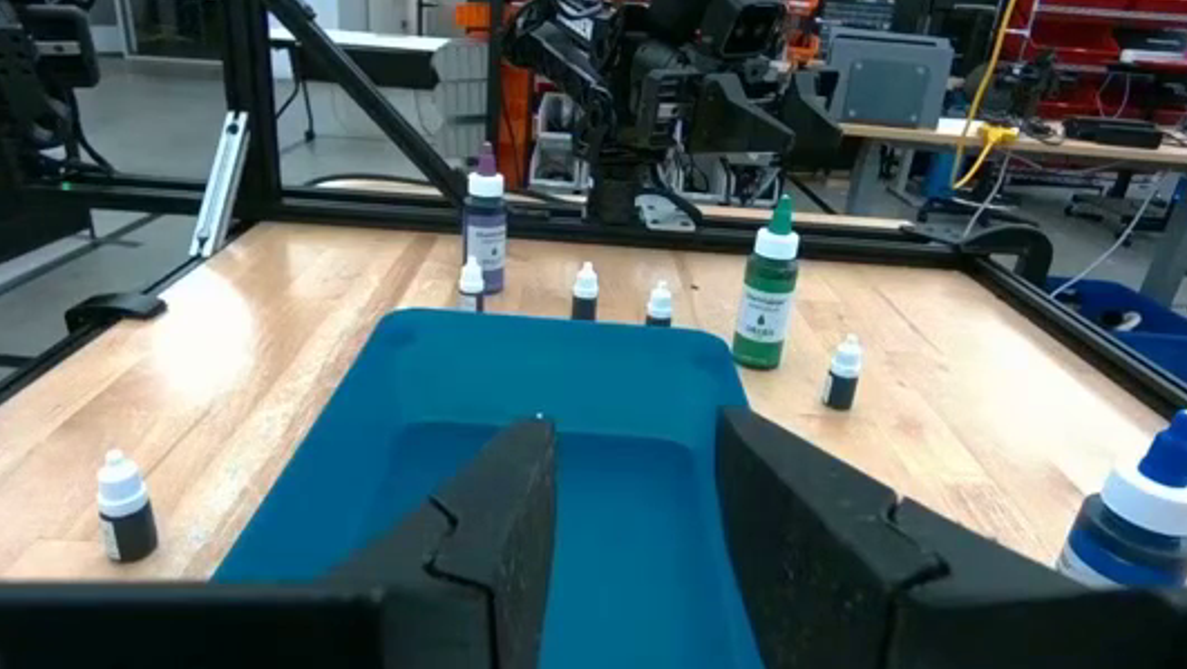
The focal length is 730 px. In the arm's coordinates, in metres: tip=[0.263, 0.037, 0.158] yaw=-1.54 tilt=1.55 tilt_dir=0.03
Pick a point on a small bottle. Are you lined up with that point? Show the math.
Small bottle: at (124, 506)
Going straight down, the gripper lands: below the image
Error right in the image: about -0.188 m
Error up in the image: about 0.154 m
Image right, in the arm's axes = (cos(yaw), sin(yaw)) = (cos(-1.54), sin(-1.54)) = (0.031, -1.000)
Image up, in the arm's axes = (-sin(yaw), cos(yaw)) = (1.000, 0.031)
Move = error right * image right + error up * image up = -0.188 * (0.031, -1.000) + 0.154 * (1.000, 0.031) = (0.148, 0.193) m
Target = tip + move = (0.263, 0.037) + (0.148, 0.193) = (0.411, 0.230) m
Distance to move = sqrt(0.148^2 + 0.193^2) = 0.243 m
Lined up (within 0.02 m)? 0.243 >= 0.02, so no
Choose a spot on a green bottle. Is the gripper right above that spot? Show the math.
Green bottle: at (770, 285)
Going straight down, the gripper lands: below the image
Error right in the image: about 0.133 m
Error up in the image: about 0.369 m
Image right, in the arm's axes = (cos(yaw), sin(yaw)) = (cos(-1.54), sin(-1.54)) = (0.031, -1.000)
Image up, in the arm's axes = (-sin(yaw), cos(yaw)) = (1.000, 0.031)
Move = error right * image right + error up * image up = 0.133 * (0.031, -1.000) + 0.369 * (1.000, 0.031) = (0.373, -0.122) m
Target = tip + move = (0.263, 0.037) + (0.373, -0.122) = (0.636, -0.085) m
Distance to move = sqrt(0.373^2 + (-0.122)^2) = 0.392 m
Lined up (within 0.02 m)? 0.392 >= 0.02, so no
